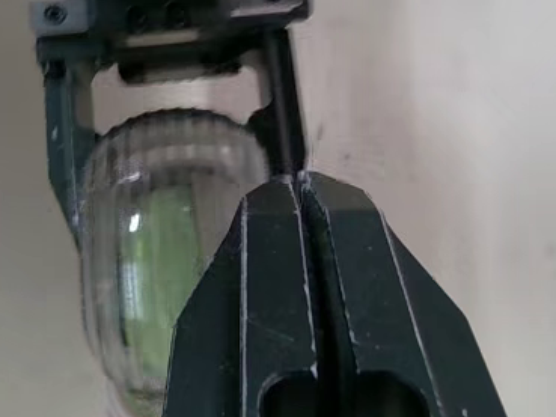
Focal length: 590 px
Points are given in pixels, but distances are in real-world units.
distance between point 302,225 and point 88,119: 11 centimetres.
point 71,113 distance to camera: 16 centimetres.
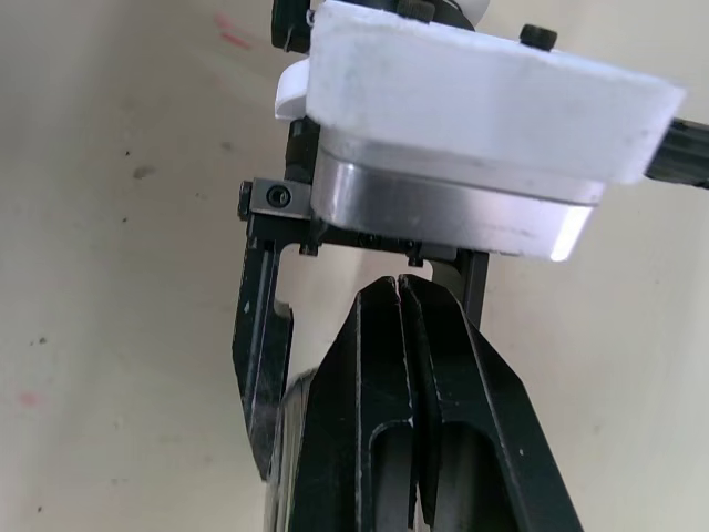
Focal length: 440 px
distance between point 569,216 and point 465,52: 3 centimetres.
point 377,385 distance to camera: 6 centimetres.
